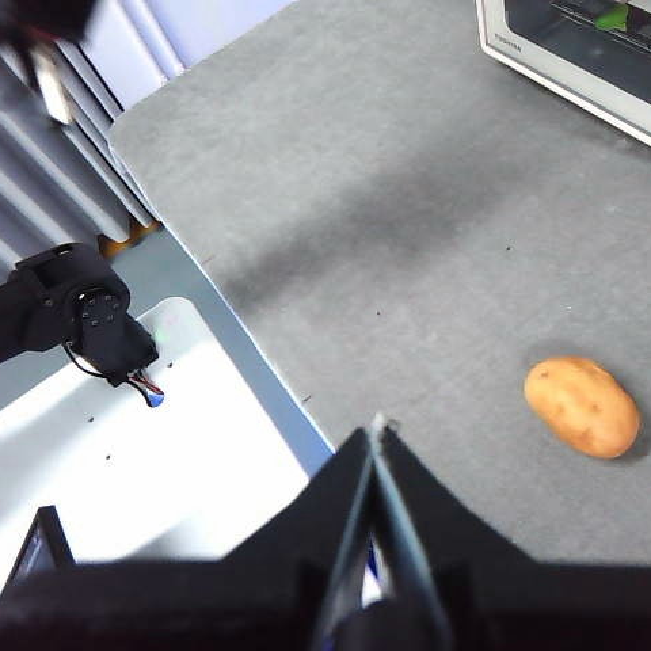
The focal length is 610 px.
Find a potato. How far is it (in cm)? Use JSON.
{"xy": [579, 400], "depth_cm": 45.8}
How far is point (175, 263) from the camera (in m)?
1.740
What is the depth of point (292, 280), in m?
0.646
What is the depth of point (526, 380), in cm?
50.2
